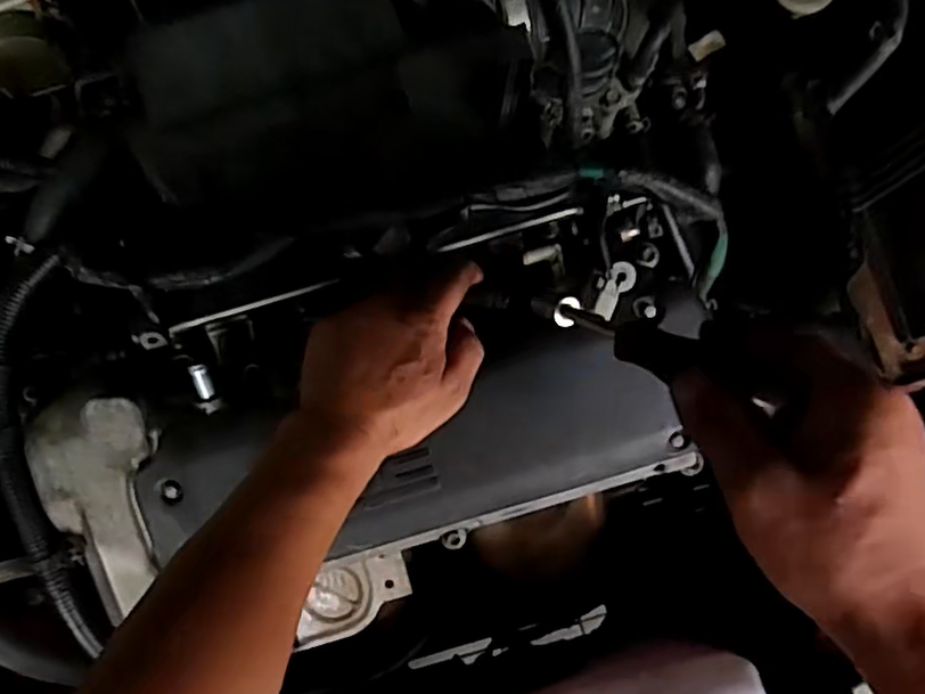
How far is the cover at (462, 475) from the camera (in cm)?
51.0
